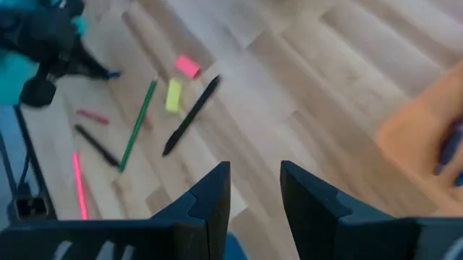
1. In the direction the fingers point, how far is the dark blue stick at (448, 147) ahead of the jaws? Answer in a sentence.
The along-axis distance from the fingertips to the dark blue stick at (448, 147) works out to 11.3 centimeters.
2. If you want to line up with the dark blue stick at (448, 147), is it a left or a right move? Answer in a sentence.
From the hand's current position, the dark blue stick at (448, 147) is to the right.
